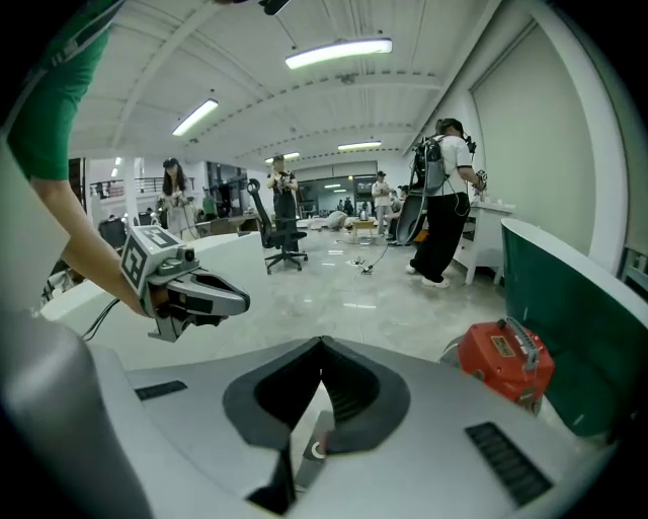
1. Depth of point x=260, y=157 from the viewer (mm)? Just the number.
4193
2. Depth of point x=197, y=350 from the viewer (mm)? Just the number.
620
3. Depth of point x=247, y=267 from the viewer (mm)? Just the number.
1024
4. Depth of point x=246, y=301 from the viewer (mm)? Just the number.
185
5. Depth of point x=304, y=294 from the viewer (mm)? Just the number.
1328
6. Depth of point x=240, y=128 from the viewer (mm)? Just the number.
2610
